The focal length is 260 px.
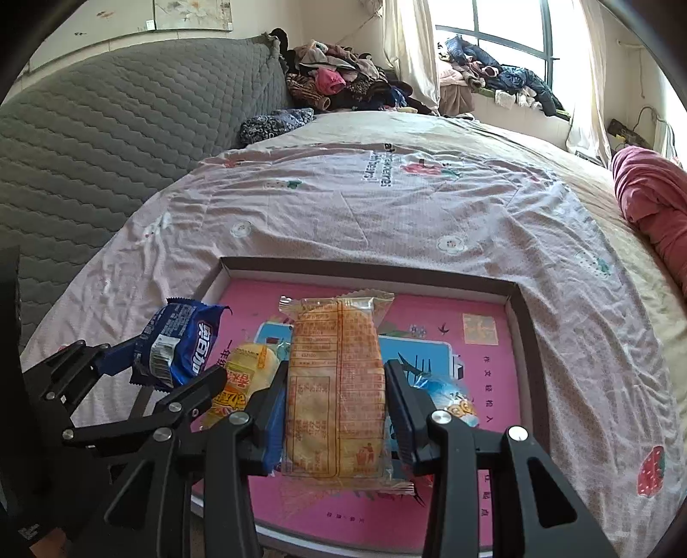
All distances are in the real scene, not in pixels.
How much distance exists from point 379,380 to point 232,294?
213mm

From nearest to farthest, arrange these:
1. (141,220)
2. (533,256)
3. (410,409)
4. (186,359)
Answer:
(410,409), (186,359), (533,256), (141,220)

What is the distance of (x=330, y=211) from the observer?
34.0cm

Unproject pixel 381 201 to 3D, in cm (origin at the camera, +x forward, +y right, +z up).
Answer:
(34.9, 5.6, 13.7)

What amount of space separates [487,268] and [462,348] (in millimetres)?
105

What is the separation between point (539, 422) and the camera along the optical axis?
0.425 feet

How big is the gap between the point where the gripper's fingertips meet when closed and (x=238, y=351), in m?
0.10

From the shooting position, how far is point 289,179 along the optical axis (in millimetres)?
436

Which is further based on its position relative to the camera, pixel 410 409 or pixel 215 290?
pixel 215 290

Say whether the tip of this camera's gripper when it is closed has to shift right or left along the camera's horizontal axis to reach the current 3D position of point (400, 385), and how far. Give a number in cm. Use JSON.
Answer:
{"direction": "right", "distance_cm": 2.0}

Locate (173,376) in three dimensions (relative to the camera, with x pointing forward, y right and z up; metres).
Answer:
(0.129, -0.099, -0.045)

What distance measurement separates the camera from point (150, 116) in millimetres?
470

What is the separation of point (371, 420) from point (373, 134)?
2.791 feet

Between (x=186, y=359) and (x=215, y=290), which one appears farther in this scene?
(x=215, y=290)

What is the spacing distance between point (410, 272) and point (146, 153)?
77.5 cm

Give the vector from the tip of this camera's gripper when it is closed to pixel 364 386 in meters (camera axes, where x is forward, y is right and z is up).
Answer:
(-0.034, 0.008, 0.004)

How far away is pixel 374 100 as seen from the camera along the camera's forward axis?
123.1cm

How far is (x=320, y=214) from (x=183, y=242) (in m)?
0.22

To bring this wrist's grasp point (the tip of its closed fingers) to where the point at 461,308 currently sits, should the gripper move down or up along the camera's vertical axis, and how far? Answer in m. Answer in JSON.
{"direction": "up", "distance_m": 0.029}

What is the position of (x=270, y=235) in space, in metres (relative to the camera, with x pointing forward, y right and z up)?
(0.315, -0.089, 0.080)

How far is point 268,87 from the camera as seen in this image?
0.95 m

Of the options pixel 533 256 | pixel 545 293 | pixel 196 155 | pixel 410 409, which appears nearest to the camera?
pixel 410 409

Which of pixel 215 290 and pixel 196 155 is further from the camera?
pixel 196 155

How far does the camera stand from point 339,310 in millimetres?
114

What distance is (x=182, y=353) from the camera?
13.6cm

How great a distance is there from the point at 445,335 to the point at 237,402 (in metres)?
0.17

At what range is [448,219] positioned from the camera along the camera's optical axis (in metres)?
0.31
